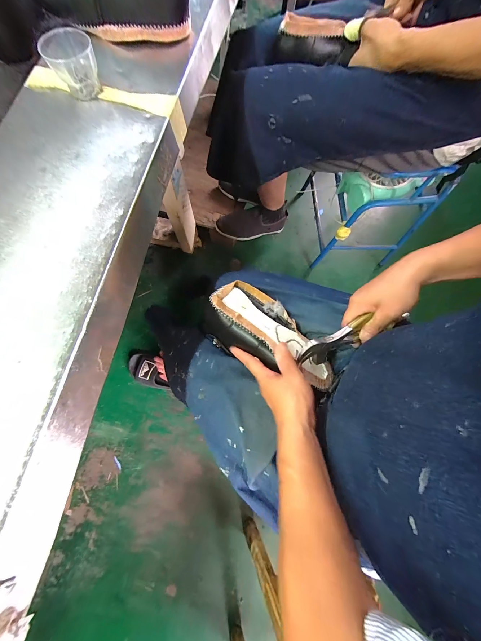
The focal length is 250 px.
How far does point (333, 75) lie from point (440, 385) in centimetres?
56.3

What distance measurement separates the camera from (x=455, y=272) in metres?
0.327

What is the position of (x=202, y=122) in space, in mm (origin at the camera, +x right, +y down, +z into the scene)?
(-166, -853, 1057)

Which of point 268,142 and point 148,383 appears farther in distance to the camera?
point 148,383

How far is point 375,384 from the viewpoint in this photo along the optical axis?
27.4 centimetres

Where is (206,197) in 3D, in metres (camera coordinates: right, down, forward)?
(-0.139, -0.497, 0.987)

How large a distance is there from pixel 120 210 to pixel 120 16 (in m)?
0.328

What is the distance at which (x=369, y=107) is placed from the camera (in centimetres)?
45.6

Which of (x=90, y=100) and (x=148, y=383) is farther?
(x=148, y=383)

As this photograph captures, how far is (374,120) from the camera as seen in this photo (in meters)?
0.469

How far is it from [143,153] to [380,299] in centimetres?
38.3

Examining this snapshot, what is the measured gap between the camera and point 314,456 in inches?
11.21

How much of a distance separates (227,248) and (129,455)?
0.870 m

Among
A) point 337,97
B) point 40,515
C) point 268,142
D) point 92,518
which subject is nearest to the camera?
point 40,515

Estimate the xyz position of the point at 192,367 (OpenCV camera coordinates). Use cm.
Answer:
(-8.4, 8.4, 43.3)

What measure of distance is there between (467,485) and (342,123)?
59.2 cm

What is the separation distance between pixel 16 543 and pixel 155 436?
0.663 metres

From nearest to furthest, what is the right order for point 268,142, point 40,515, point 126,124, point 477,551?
1. point 477,551
2. point 40,515
3. point 126,124
4. point 268,142

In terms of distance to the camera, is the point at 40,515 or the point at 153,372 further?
the point at 153,372

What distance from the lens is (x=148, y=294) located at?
1.004 meters

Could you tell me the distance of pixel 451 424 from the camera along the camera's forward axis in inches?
7.37

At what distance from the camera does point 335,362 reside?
1.381ft

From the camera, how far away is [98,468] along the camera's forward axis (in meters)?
0.825
